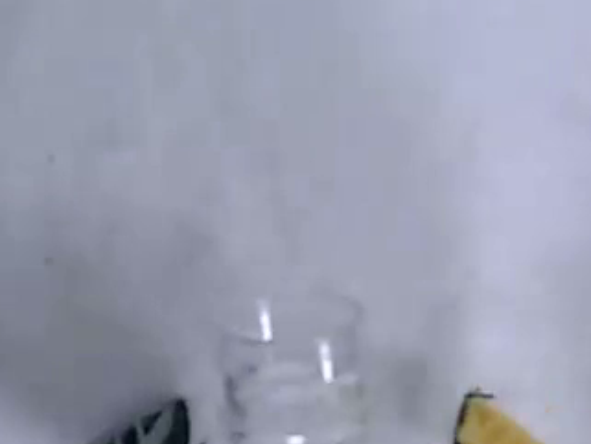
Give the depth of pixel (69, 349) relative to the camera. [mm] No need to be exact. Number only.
114

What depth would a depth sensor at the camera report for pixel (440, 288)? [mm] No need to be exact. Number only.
129

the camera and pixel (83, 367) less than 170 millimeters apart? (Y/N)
Y

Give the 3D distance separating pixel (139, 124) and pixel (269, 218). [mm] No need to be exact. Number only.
22

